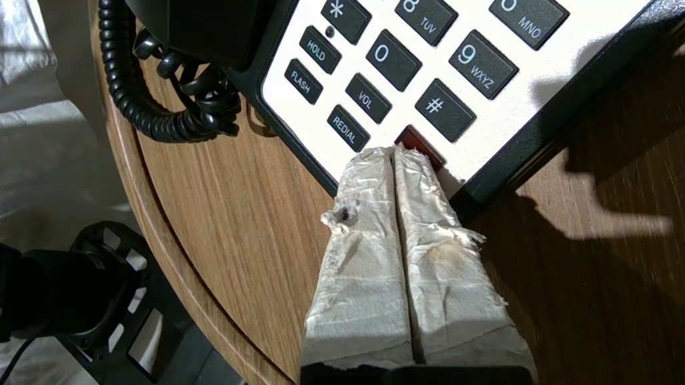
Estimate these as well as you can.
1. Point (111,178) closer than point (523,356)?
No.
2. distance camera point (676,82)
Measure in centimeters.
Point (676,82) sits about 11.0 cm away.
3. How far from the camera would you say point (575,157) is, in centimeters?
Approximately 12.7 cm.
4. how far away is point (223,378) from the camera in this shot
Measure in centimeters.
I'd say 40.5 cm.
5. How far into the scene is point (178,200), counting from the camera, in centimeters?
Approximately 23.7 cm.
